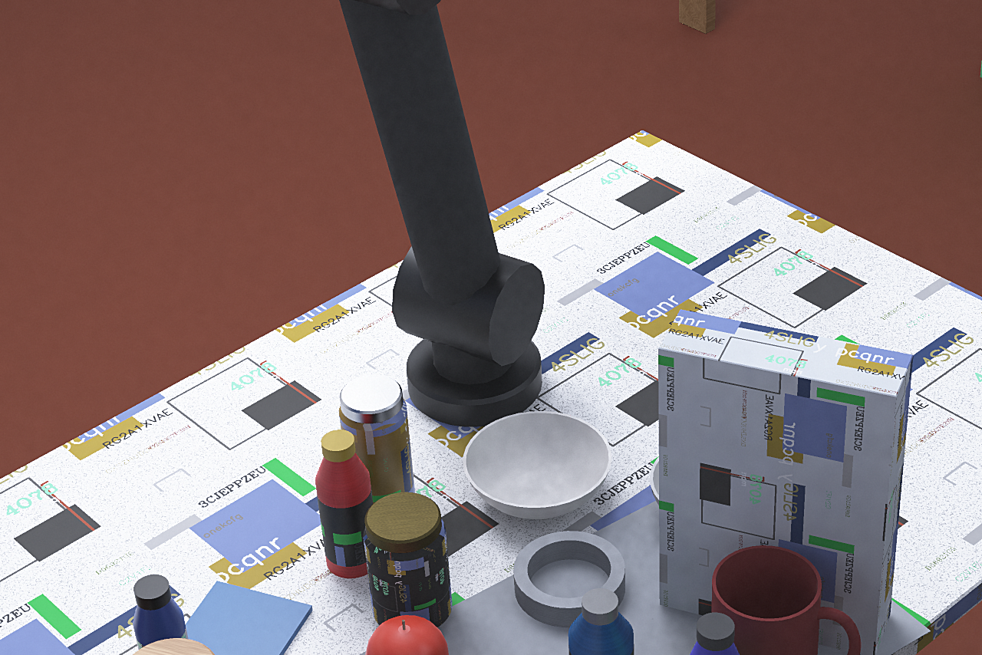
### What's the z-distance of the bowl at (537, 463) from the camera? No need to be exact. Reply in plain English.
7 feet, roughly.

### Please estimate how far the jar at (407, 558) lies from the bowl at (537, 463). No need to be exact. Reply in plain English.
My estimate is 1 foot.

### Range to the jar at (407, 558)? No need to be exact. Reply in plain English.
Around 6 feet.

